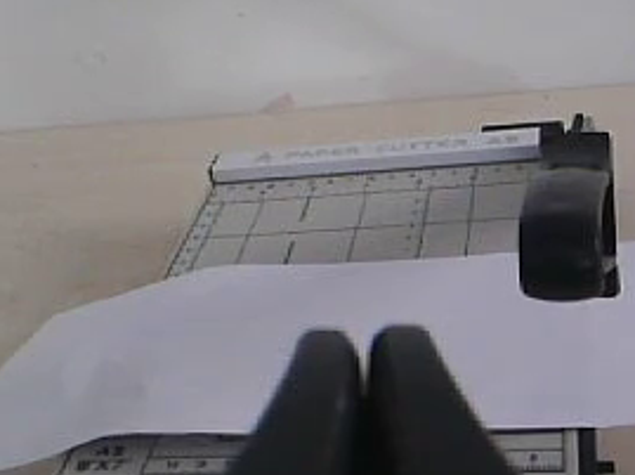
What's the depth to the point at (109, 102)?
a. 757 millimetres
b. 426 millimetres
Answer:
a
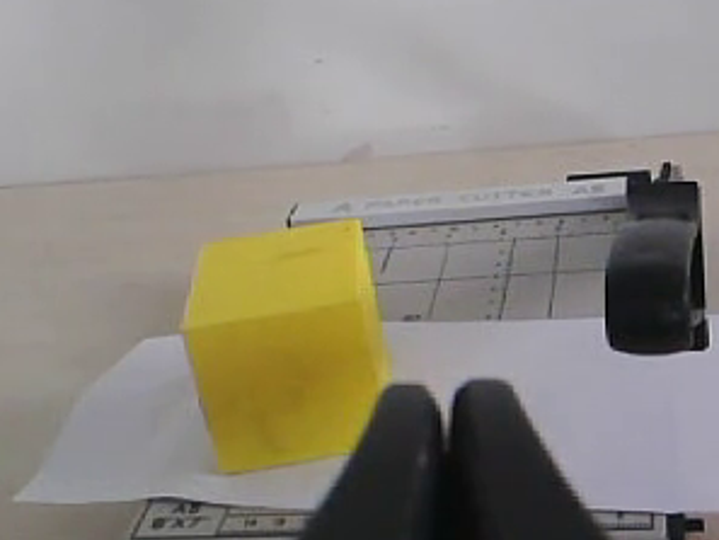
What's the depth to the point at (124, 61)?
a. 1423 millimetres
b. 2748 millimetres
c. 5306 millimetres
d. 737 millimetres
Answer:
d
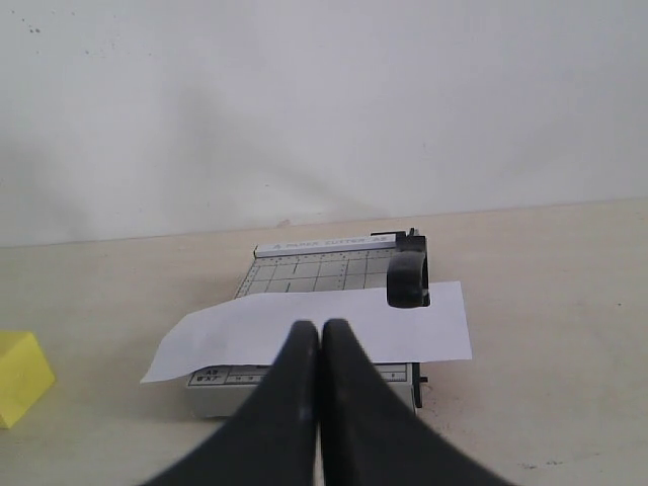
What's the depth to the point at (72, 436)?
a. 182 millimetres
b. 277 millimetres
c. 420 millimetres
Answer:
c
